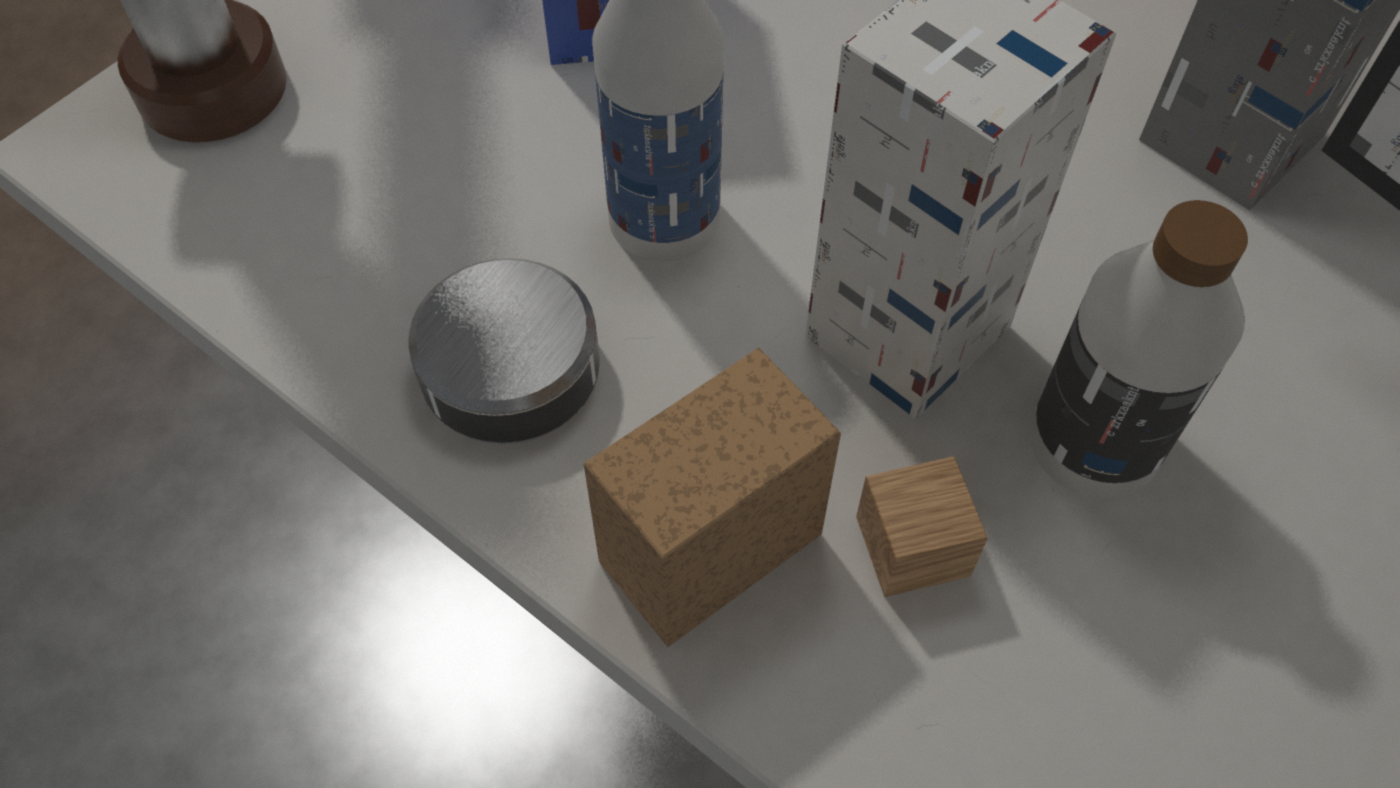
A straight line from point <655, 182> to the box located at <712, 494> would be 18.2 centimeters long.
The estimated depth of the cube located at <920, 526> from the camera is 52.9 centimeters.
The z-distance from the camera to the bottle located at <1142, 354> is 49.0 centimeters.
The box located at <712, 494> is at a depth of 47.9 centimeters.
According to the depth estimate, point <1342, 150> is 52.4 centimeters from the camera.
